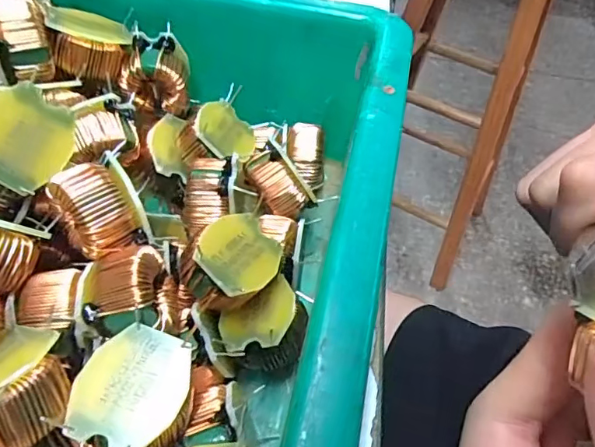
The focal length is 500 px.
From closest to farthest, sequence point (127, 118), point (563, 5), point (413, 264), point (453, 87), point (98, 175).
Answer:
point (98, 175), point (127, 118), point (413, 264), point (453, 87), point (563, 5)

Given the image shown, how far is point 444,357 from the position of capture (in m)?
0.406

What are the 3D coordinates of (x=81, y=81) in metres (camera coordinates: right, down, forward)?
(-0.083, -0.055, 0.193)

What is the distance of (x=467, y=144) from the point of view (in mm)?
1128

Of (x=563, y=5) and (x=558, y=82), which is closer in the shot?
(x=558, y=82)

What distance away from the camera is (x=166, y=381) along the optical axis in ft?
0.407

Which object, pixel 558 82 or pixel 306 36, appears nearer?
pixel 306 36

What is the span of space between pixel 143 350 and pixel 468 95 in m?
1.683

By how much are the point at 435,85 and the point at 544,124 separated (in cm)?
35.5

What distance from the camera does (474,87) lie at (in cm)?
161.6

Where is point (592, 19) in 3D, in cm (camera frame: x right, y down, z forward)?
(126.9, -87.5, 216.0)

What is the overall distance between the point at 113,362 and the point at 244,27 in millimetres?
147

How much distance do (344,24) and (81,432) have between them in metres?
0.167

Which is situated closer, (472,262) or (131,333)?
(131,333)

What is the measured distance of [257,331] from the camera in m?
0.158

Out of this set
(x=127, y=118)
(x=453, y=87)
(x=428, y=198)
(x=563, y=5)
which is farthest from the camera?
(x=563, y=5)

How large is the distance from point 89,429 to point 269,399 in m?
0.068

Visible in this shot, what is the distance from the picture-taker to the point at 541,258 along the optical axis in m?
1.188

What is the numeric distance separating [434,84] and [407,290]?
0.815m

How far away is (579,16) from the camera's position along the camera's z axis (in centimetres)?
218.2

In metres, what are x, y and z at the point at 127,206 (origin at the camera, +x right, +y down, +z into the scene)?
(-0.050, -0.005, 0.147)

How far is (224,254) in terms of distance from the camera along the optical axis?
0.155m

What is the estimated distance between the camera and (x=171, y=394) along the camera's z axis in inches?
4.80
